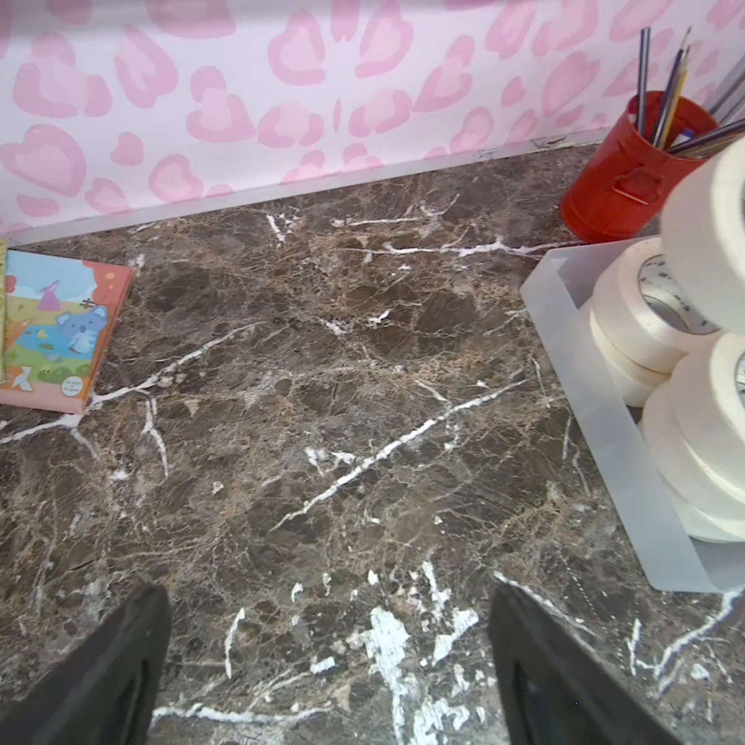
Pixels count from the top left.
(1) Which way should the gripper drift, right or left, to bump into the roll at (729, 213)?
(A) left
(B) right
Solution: B
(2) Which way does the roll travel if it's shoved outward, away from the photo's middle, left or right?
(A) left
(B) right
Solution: B
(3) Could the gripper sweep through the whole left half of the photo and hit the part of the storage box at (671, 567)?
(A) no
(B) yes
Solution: A
